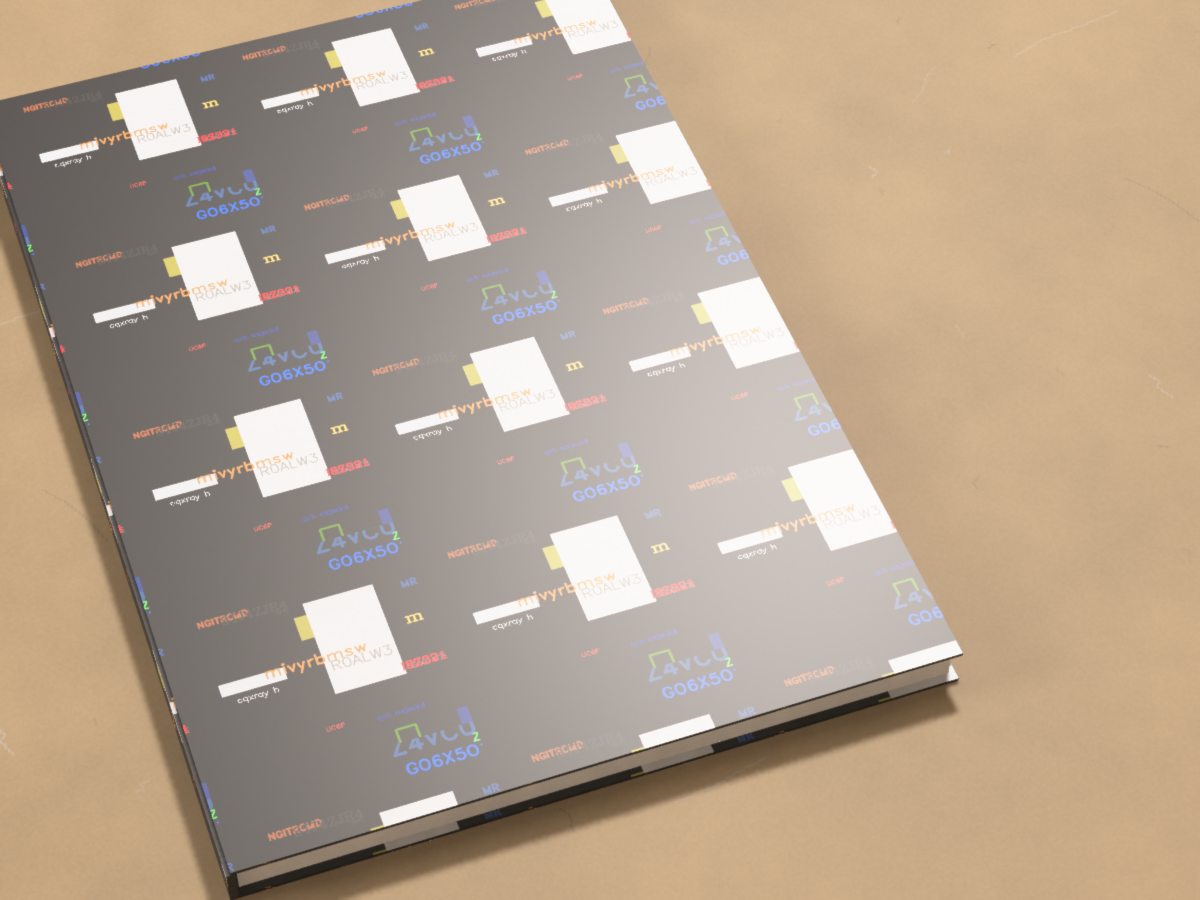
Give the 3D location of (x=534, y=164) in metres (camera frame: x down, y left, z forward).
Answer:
(-0.070, 0.016, 0.716)

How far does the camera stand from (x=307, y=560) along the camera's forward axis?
63.7 cm

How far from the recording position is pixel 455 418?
0.663 meters

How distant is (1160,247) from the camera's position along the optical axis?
0.712 metres

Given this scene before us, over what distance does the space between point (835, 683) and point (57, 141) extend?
0.246 meters

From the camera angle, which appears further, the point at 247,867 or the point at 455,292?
the point at 455,292

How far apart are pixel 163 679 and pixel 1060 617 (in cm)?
19.5

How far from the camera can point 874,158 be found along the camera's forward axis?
0.732 metres

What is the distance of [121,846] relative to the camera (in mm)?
602

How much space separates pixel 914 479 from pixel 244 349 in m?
0.157

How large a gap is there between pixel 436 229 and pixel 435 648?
4.89 inches

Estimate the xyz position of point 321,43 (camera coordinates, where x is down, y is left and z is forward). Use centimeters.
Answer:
(-10.4, 7.1, 74.4)

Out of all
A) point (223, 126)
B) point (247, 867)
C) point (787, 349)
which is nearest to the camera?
point (247, 867)

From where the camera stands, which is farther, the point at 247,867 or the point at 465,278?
the point at 465,278

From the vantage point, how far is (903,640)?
0.624 meters

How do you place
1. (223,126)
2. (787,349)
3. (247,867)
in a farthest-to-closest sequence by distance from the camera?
(223,126) → (787,349) → (247,867)

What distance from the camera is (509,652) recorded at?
2.039 feet

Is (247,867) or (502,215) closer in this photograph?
(247,867)

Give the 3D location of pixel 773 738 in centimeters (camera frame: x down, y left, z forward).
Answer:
(6.1, -3.7, 62.0)

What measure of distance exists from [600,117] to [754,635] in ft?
0.534

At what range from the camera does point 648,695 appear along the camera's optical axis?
61.4cm

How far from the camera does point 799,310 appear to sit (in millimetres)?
699

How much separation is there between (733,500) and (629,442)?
0.093 feet
